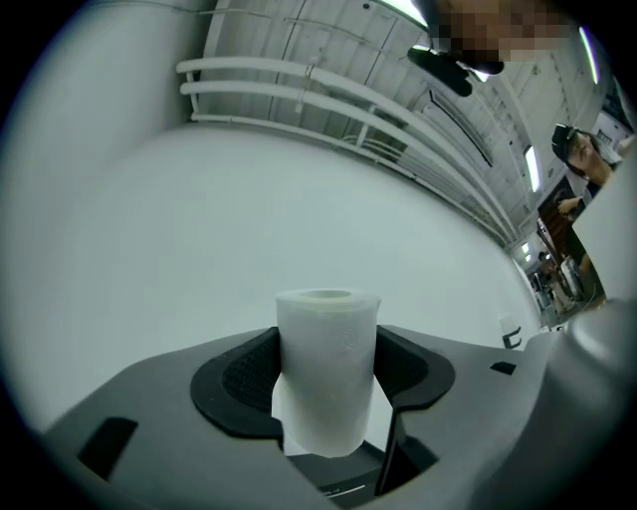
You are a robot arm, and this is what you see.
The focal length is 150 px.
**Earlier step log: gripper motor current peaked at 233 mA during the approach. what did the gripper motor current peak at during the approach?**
It peaked at 233 mA.

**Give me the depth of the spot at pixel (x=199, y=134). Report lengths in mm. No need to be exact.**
693 mm

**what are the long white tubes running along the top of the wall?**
pipes or railings

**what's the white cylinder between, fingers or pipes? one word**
Fingers

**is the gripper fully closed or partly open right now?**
It's partly open, with its jaws on either side of a white cylindrical object.

